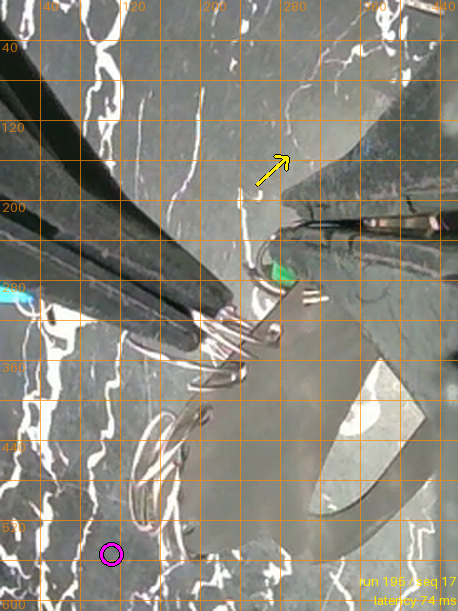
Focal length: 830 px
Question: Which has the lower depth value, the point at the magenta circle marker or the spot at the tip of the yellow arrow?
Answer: the spot at the tip of the yellow arrow

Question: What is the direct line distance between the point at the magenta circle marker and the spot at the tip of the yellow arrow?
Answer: 20.3 centimeters

